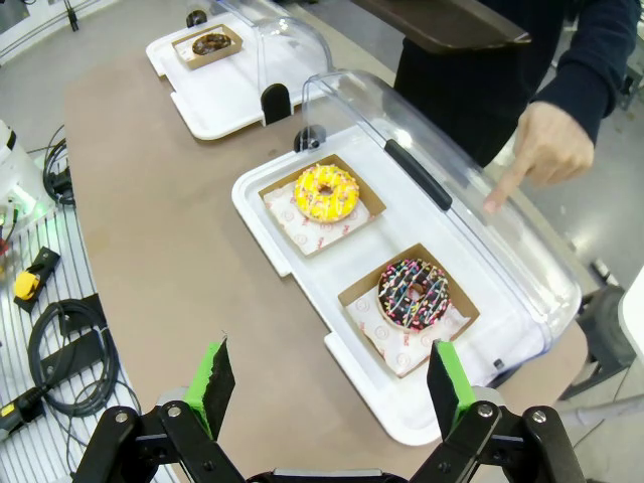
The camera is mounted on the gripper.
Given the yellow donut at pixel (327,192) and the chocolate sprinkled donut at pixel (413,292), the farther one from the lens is the yellow donut.
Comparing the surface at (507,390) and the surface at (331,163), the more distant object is the surface at (331,163).
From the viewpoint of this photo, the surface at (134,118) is 25.7 inches away.
